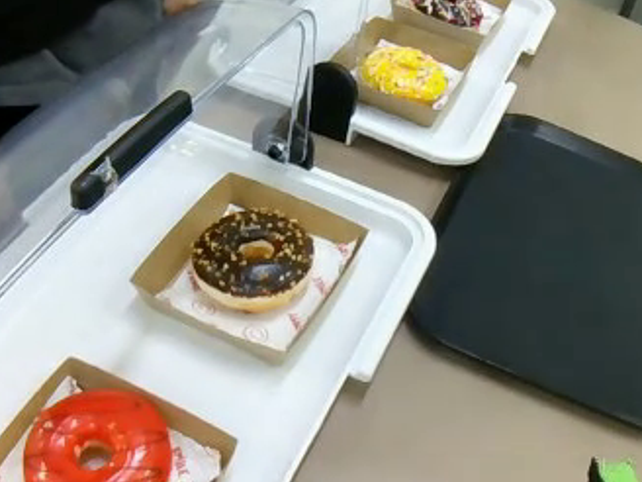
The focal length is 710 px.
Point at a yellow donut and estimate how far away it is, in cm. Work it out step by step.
Pixel: (400, 71)
Endpoints: (363, 64), (444, 80)
Size in pixels = √((444 - 363)² + (80 - 64)²) = 83 px
Physical size ≈ 8.7 cm
Distance from the camera = focal length · physical size / size in pixels = 710 · 8.7 / 83 = 74.4 cm
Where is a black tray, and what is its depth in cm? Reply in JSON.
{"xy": [570, 275], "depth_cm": 61.7}
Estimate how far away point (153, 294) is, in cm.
50.1
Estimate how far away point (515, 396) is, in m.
0.522
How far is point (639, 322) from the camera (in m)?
0.593
